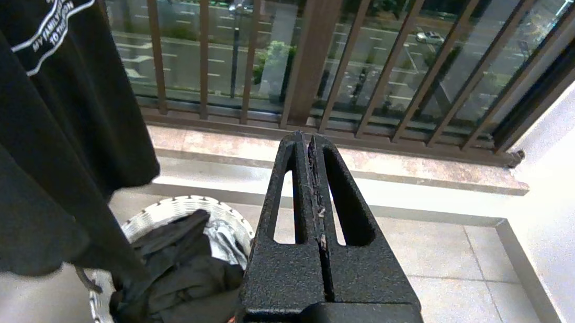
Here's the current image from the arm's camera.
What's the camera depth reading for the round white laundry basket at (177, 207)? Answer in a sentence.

The estimated depth of the round white laundry basket at (177, 207) from the camera is 87.0cm.

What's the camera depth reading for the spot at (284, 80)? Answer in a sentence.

The estimated depth of the spot at (284, 80) from the camera is 104.7cm.

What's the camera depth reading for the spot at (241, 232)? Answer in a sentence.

The estimated depth of the spot at (241, 232) from the camera is 86.3cm.

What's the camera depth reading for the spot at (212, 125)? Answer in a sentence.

The estimated depth of the spot at (212, 125) from the camera is 108.4cm.

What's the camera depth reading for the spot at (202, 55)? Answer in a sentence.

The estimated depth of the spot at (202, 55) from the camera is 92.5cm.

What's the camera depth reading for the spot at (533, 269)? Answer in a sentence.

The estimated depth of the spot at (533, 269) from the camera is 124.8cm.

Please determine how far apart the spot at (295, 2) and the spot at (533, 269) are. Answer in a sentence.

As the crow flies, the spot at (295, 2) to the spot at (533, 269) is 124.6cm.

